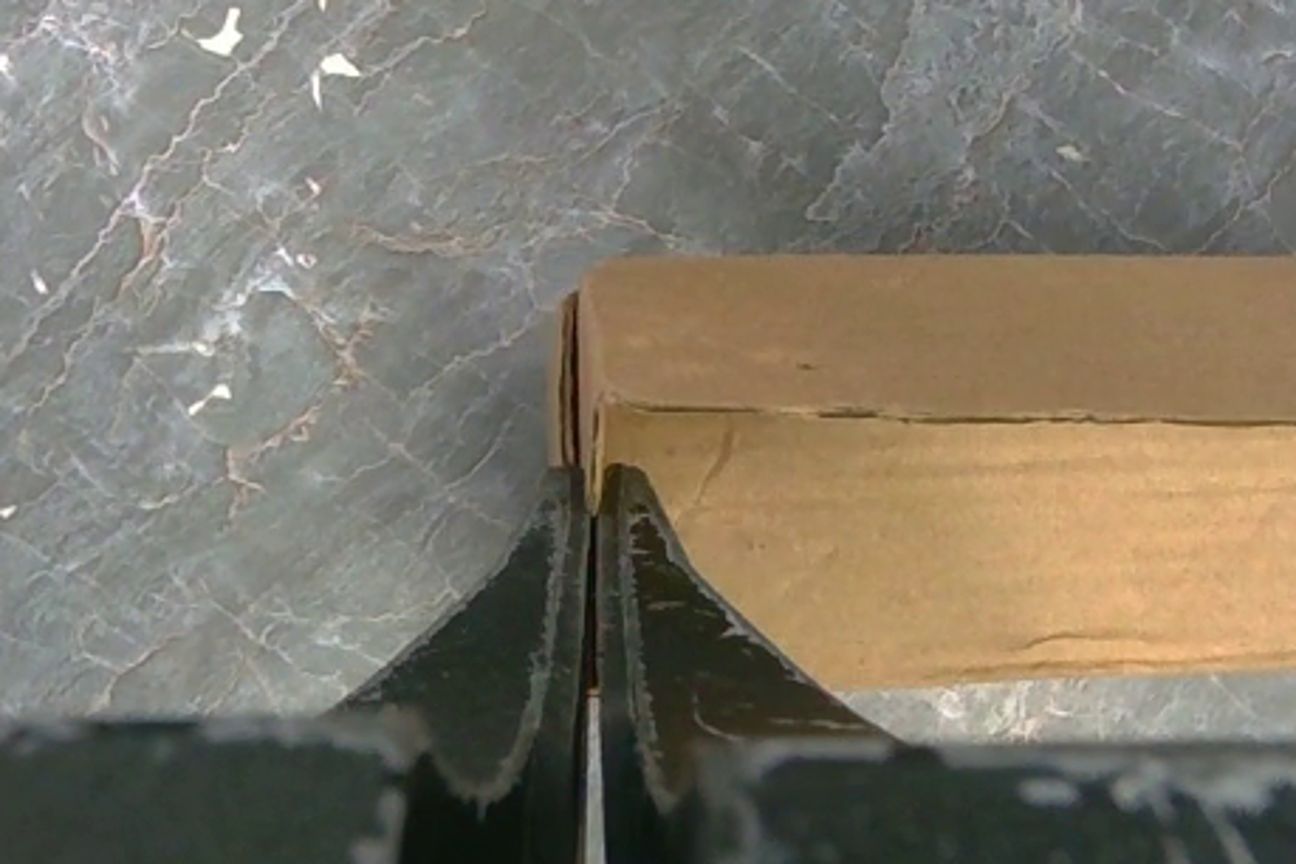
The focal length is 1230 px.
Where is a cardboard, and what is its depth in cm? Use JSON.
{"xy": [1020, 467], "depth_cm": 14.6}
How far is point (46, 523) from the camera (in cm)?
23.9
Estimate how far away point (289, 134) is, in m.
0.255
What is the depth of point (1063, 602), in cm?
15.4
